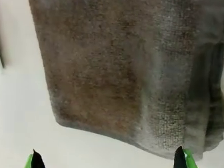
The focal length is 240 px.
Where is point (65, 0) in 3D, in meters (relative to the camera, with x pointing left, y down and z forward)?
(0.035, -0.064, 0.177)

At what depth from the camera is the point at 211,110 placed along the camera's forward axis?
0.159 meters

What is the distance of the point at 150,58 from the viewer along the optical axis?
0.523 ft

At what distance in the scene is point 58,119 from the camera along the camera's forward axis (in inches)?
9.75

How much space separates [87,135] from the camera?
25.5cm

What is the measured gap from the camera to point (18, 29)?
0.233 metres

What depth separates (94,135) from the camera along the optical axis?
0.817 feet

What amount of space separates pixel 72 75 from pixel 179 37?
104 millimetres

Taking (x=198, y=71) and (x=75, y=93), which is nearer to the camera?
(x=198, y=71)

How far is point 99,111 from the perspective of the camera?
0.215 meters

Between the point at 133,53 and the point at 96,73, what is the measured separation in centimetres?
4.0

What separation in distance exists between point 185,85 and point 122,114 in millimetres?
67

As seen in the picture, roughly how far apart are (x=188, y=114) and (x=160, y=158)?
0.254 feet

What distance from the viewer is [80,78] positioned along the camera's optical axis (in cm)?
20.8

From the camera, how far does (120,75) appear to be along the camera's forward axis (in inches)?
7.27

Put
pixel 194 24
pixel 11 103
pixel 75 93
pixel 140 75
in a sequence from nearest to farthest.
pixel 194 24
pixel 140 75
pixel 75 93
pixel 11 103

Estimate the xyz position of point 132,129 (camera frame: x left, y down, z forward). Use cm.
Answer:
(-1.8, 3.8, 20.3)

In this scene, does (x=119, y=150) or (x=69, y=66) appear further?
(x=119, y=150)

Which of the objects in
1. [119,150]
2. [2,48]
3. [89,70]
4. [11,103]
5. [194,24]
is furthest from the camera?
[11,103]

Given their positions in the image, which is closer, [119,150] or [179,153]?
[179,153]

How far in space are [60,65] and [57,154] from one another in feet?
0.482

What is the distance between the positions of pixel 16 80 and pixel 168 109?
0.625ft

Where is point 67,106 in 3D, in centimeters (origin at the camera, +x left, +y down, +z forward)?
(4.3, 2.2, 23.2)
